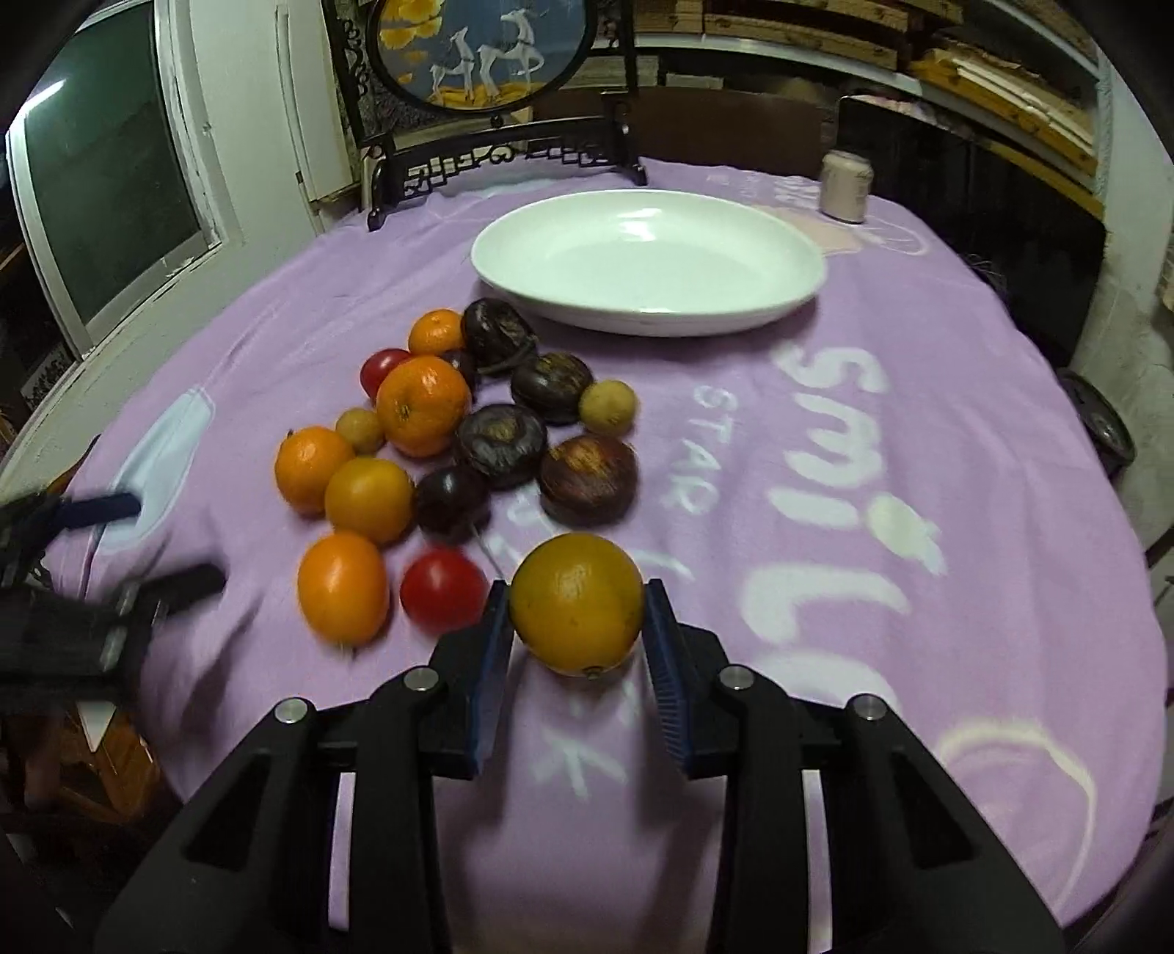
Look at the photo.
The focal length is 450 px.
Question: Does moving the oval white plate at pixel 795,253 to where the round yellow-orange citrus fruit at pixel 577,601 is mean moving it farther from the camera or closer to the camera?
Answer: closer

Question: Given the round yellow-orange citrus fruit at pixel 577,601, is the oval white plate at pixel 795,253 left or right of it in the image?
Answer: right

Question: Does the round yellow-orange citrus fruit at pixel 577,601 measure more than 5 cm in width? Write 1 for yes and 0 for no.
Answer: 0

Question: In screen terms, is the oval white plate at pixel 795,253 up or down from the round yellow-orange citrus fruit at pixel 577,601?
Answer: up

